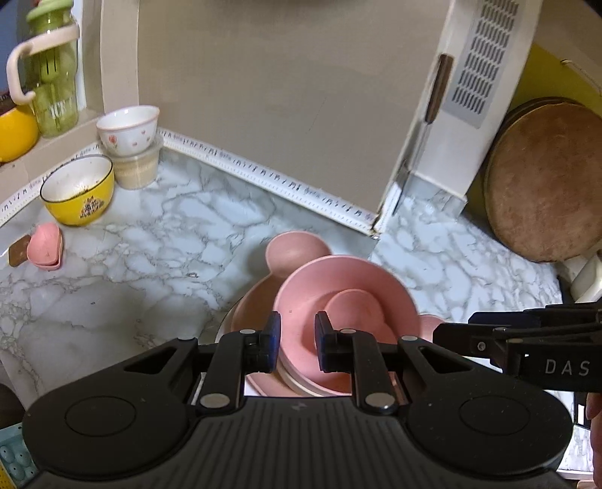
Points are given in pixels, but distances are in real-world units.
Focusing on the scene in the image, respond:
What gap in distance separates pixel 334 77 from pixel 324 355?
11.45 inches

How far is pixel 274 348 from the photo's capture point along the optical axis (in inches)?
4.28

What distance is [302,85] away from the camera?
0.970ft

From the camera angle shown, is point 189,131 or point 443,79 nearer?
point 443,79

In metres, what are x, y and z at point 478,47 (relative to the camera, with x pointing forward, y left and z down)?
(0.315, -0.315, -0.354)

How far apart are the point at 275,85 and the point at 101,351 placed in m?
0.377

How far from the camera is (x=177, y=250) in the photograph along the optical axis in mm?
359

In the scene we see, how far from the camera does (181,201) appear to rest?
42.9cm

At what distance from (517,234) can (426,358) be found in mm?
596

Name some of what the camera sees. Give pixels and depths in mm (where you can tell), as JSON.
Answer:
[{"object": "pink bowl", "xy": [346, 297], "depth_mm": 239}, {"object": "yellow bowl", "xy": [77, 190]}, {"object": "white bowl", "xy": [128, 130], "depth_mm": 340}]

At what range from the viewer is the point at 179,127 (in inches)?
16.96

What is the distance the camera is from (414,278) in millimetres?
399

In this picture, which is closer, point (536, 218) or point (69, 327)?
point (69, 327)

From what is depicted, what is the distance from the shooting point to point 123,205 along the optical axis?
0.402 metres

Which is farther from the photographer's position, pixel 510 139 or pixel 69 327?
pixel 510 139

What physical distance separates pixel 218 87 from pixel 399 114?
25.5cm

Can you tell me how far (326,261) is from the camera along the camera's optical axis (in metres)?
0.226

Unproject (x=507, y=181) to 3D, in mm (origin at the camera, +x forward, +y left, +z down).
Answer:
(423, -406, -134)
